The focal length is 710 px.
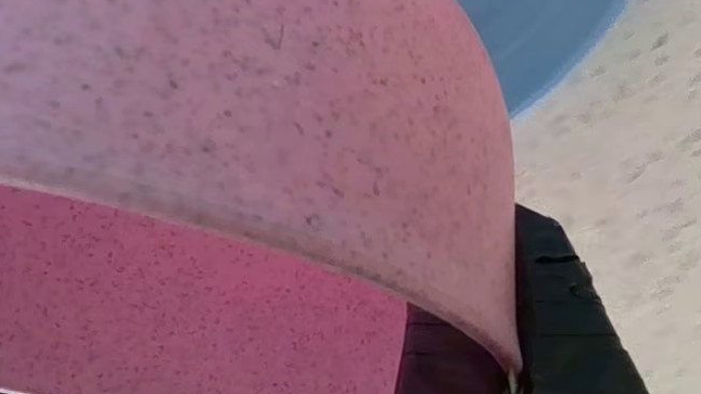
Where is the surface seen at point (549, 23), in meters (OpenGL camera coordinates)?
(0.051, 0.044, -0.180)

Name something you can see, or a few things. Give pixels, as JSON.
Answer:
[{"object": "pink bowl", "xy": [94, 139]}]

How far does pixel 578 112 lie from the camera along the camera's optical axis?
0.643 ft

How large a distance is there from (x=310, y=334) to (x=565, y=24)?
101 mm

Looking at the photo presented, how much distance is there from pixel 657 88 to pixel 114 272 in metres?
0.149

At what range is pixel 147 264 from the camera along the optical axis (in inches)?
7.32

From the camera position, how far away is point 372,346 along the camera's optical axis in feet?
0.568

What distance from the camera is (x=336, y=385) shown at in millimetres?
173

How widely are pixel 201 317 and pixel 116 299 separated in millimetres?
21

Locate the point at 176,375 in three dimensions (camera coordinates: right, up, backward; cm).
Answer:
(-4.5, -4.6, -18.5)

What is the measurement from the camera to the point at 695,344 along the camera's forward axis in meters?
0.187

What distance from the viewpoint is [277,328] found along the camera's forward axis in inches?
7.19

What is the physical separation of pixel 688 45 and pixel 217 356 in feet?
0.481

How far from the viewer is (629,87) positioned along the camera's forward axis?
18.8 cm

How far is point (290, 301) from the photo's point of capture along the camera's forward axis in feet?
0.601
